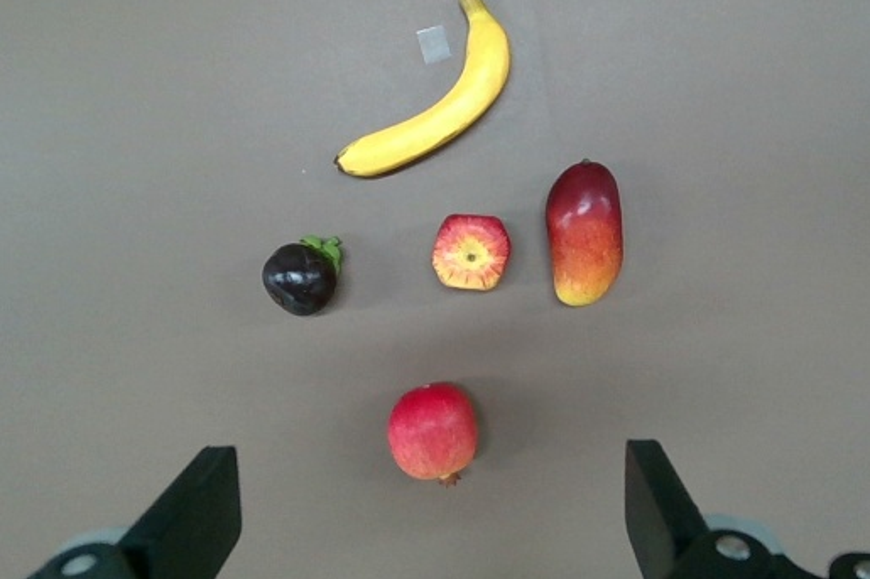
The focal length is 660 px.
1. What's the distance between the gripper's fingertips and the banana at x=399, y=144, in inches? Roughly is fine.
16 in
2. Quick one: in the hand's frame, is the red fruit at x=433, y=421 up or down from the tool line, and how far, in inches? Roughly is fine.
6 in down
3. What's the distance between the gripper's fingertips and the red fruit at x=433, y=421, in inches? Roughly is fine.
15 in
